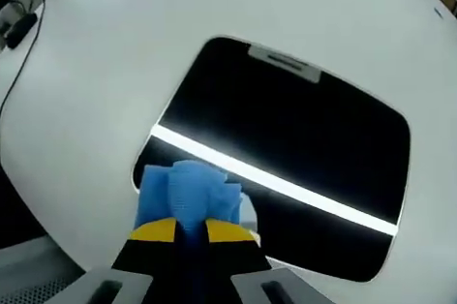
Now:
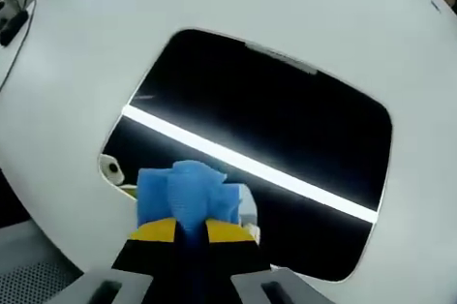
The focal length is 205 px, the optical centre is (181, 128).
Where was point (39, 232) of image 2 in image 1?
[53, 247]
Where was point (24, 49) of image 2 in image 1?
[35, 51]
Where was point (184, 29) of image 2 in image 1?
[215, 37]
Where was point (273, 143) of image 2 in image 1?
[306, 152]
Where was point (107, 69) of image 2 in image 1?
[131, 75]
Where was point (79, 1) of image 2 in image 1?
[93, 4]
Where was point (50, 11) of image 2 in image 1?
[61, 13]
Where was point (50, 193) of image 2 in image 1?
[68, 205]
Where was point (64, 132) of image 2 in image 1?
[83, 140]
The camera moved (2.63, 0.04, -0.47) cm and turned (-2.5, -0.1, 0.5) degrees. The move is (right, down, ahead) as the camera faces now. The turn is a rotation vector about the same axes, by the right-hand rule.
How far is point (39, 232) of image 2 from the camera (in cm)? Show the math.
Same point in image 1: (53, 247)
Lens distortion: too large to triangulate
Estimated depth ≈ 15.3 cm
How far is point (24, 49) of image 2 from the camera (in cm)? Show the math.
Same point in image 1: (35, 51)
Lens distortion: too large to triangulate
Estimated depth ≈ 27.1 cm
